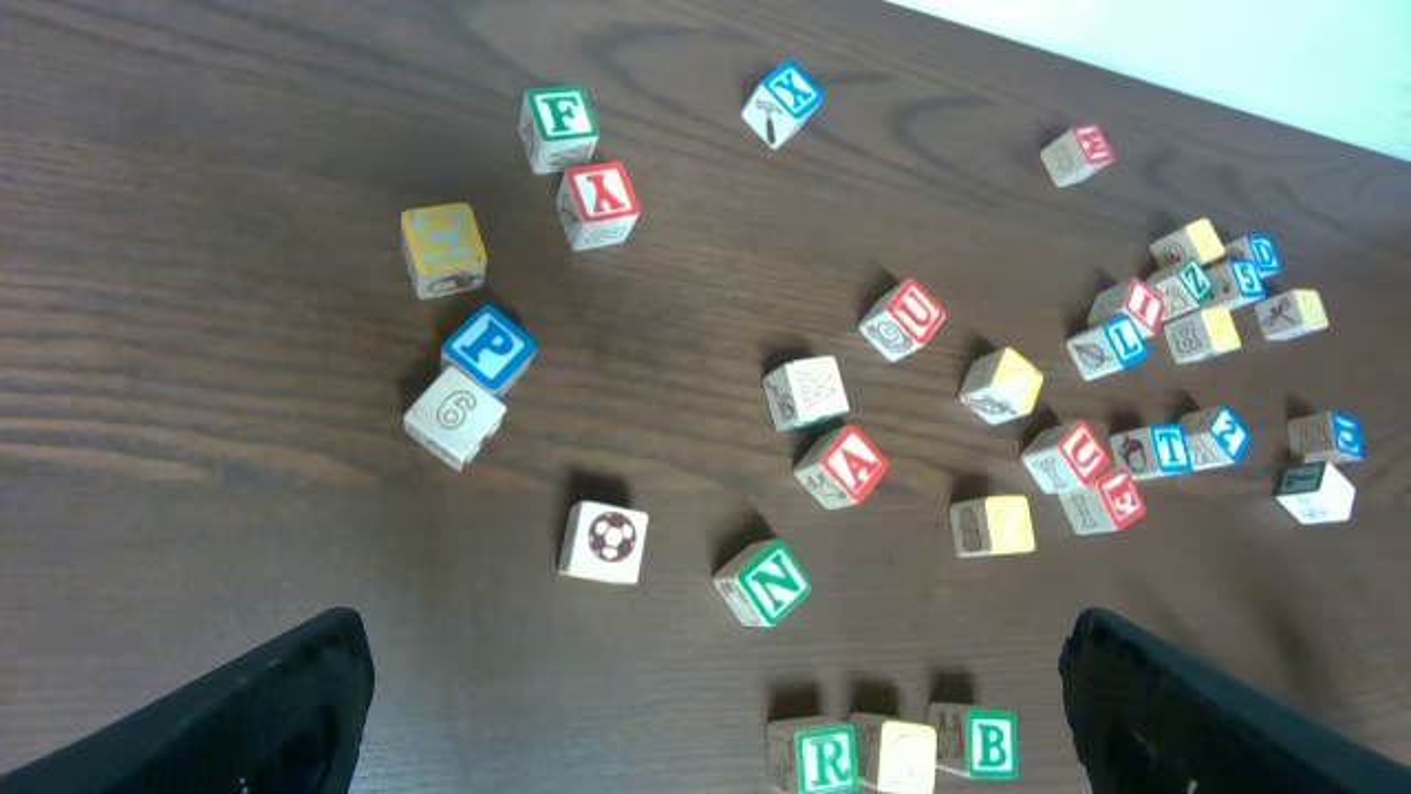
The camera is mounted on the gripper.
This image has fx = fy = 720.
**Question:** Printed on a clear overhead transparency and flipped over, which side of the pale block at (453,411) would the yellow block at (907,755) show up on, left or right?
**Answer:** Left

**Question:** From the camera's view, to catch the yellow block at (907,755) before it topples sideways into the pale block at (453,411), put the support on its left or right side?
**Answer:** Left

